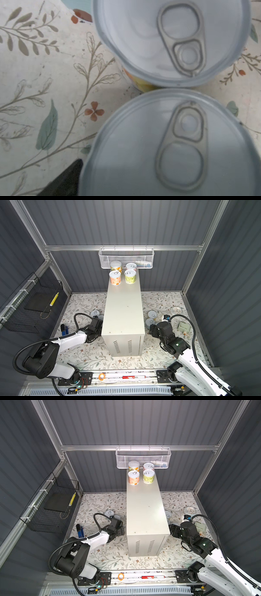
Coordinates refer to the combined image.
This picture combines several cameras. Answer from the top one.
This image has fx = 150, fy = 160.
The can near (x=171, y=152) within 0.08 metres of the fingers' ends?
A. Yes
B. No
A
